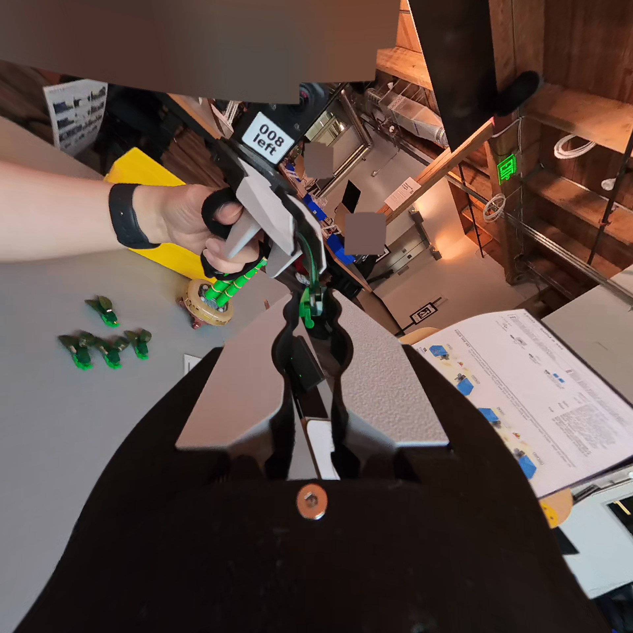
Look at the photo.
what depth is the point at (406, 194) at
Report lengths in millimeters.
3499
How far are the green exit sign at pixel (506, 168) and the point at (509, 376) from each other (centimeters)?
430.0
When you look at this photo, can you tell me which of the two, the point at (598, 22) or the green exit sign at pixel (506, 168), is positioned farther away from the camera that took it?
green exit sign at pixel (506, 168)
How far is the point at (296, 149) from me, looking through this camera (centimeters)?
394.4
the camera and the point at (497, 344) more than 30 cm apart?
Yes
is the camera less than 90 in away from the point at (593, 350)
No
